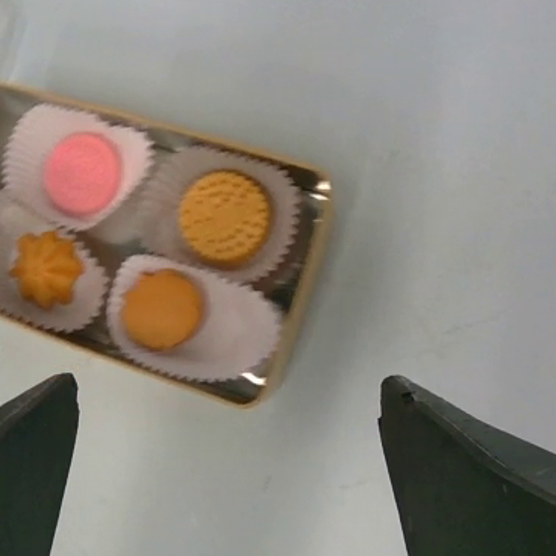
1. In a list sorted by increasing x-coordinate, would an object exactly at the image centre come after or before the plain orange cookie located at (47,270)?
after
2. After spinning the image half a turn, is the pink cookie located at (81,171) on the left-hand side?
no
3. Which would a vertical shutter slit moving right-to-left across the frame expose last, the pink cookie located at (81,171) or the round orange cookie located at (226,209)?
the pink cookie
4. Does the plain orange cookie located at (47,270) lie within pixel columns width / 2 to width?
no
